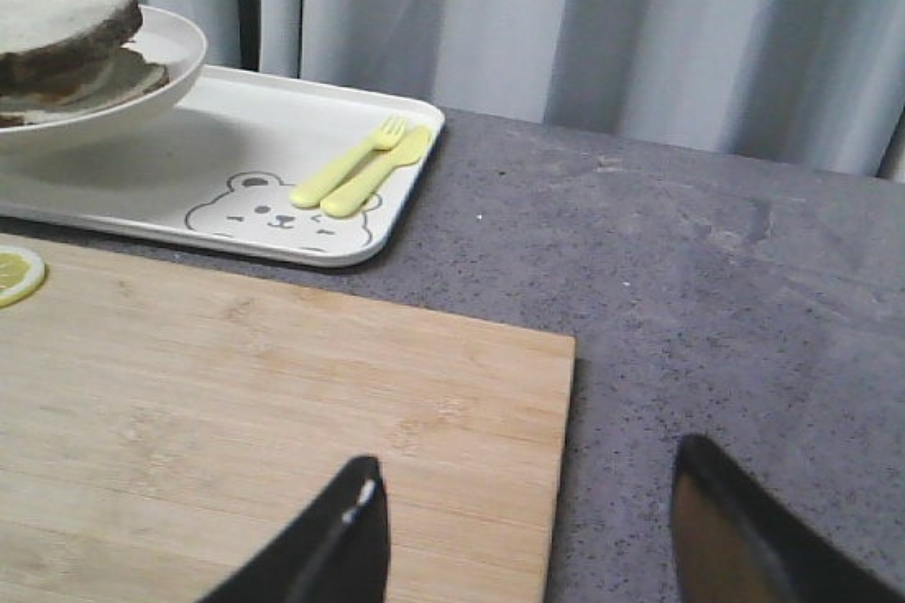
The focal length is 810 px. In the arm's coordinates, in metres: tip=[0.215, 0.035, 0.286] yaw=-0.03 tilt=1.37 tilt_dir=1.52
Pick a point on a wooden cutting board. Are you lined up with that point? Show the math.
Wooden cutting board: at (184, 403)
Spot straight below the gripper: below the image
Error right in the image ~ -0.137 m
Error up in the image ~ 0.192 m
Image right, in the arm's axes = (cos(yaw), sin(yaw)) = (cos(-0.03), sin(-0.03)) = (1.000, -0.030)
Image up, in the arm's axes = (-sin(yaw), cos(yaw)) = (0.030, 1.000)
Move = error right * image right + error up * image up = -0.137 * (1.000, -0.030) + 0.192 * (0.030, 1.000) = (-0.131, 0.196) m
Goal = tip + move = (0.215, 0.035) + (-0.131, 0.196) = (0.084, 0.231) m
Distance to move = sqrt((-0.131)**2 + 0.196**2) = 0.236 m
Lined up (within 0.02 m)? 0.236 >= 0.02, so no
